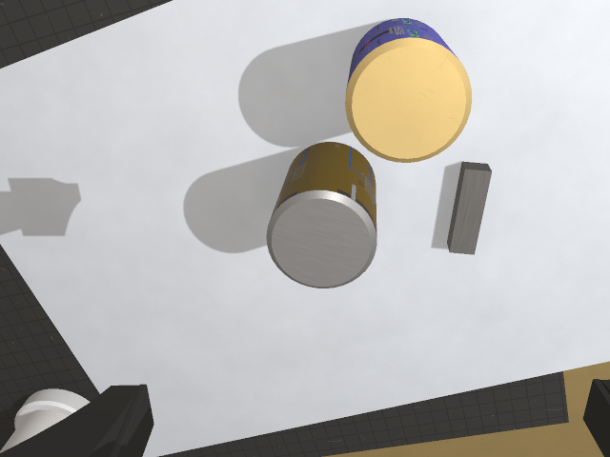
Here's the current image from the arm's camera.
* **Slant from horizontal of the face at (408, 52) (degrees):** 0
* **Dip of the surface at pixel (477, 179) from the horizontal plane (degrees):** 0
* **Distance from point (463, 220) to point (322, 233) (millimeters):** 145
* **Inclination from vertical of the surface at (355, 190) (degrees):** 0
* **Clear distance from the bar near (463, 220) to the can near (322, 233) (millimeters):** 67
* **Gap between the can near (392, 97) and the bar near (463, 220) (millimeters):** 53
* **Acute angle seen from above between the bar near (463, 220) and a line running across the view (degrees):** 87
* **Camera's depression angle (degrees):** 63
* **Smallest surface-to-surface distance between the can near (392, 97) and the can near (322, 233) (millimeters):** 33
